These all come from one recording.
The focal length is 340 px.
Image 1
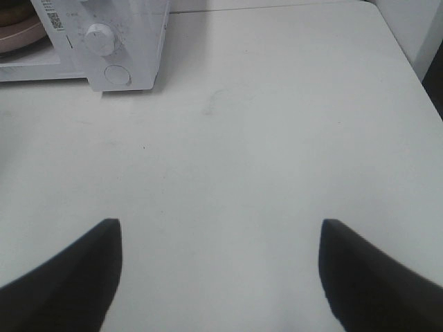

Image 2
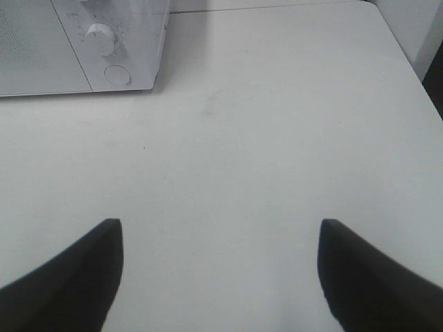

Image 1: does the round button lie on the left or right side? left
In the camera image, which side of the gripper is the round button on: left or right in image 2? left
